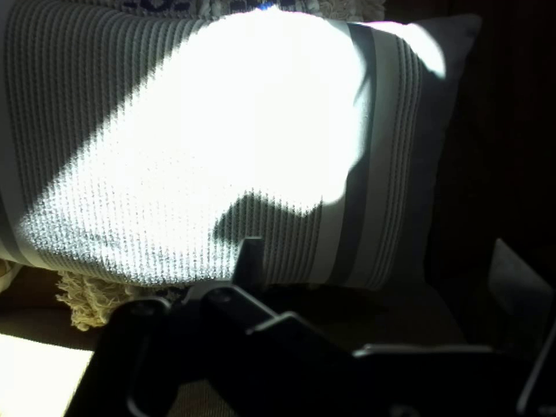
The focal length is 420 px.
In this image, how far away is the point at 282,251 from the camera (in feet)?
1.521

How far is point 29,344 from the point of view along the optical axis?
24.33 inches

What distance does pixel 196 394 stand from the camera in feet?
1.757

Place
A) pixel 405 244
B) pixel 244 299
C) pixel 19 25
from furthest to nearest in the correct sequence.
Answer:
1. pixel 405 244
2. pixel 19 25
3. pixel 244 299

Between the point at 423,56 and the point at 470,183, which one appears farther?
the point at 470,183

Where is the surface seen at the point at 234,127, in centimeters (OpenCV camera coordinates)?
(-4.3, -7.9, 42.0)

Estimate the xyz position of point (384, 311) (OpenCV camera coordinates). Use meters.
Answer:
(0.169, 0.163, 0.666)

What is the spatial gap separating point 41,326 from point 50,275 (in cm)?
7.6

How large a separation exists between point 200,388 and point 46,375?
8.54 inches

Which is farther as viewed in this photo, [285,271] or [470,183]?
[470,183]

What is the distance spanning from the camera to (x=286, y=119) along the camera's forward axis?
0.423 meters

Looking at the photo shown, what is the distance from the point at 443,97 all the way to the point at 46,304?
25.70 inches

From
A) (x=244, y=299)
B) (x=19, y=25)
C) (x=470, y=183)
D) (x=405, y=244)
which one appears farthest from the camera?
(x=470, y=183)

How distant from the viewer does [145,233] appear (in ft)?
1.472

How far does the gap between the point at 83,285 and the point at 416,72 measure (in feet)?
1.656

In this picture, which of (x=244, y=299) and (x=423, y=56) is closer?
(x=244, y=299)

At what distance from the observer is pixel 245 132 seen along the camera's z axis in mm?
422

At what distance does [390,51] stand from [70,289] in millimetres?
518

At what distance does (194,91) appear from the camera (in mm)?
412

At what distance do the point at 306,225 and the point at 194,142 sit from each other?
14.3 centimetres

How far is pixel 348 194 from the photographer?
454 mm

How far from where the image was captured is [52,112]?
419mm

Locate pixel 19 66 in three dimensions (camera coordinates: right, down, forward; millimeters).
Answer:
(-242, -134, 411)
